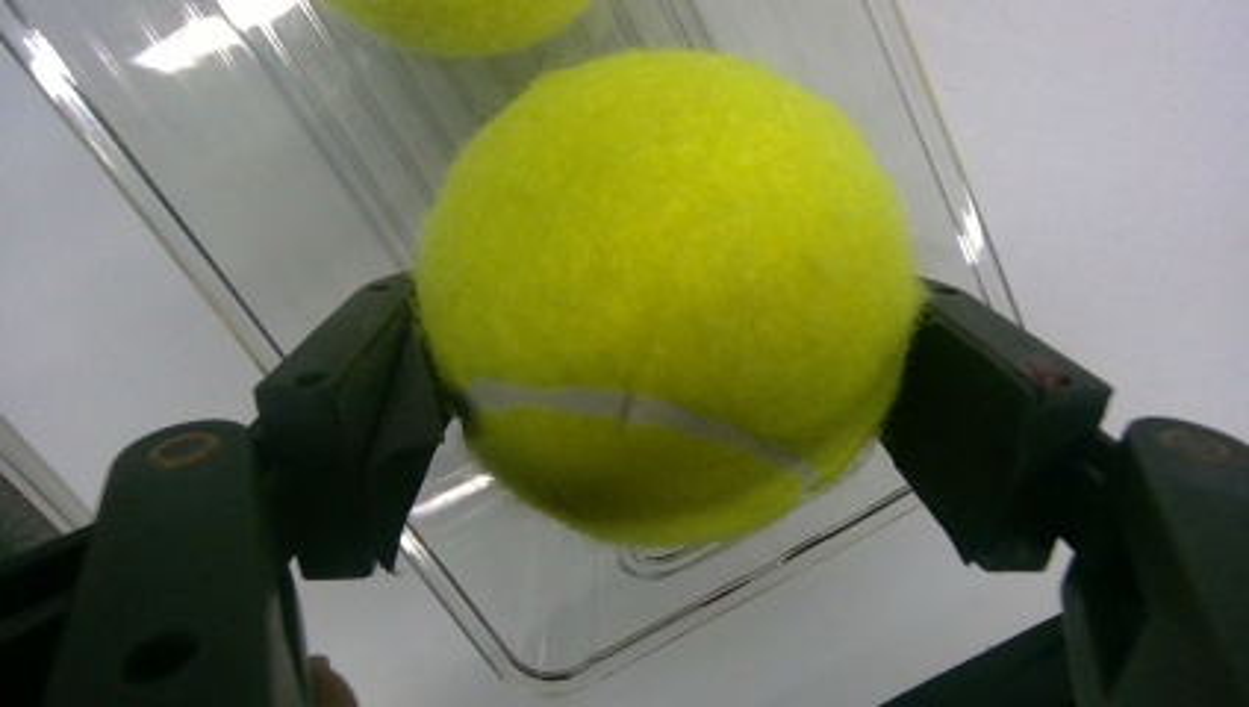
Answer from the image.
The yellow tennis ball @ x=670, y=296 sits 5.8 cm from the camera.
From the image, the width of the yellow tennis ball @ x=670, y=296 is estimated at 5.3 cm.
